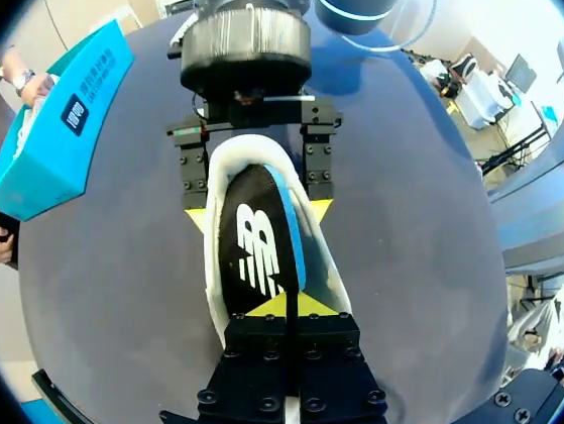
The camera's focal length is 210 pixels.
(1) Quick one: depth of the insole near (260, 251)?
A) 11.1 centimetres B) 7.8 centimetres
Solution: A
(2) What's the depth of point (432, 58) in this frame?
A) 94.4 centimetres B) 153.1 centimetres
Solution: B
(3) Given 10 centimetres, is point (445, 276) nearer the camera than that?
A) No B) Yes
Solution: A
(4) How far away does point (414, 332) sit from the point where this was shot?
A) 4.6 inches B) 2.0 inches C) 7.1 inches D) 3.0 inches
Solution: C
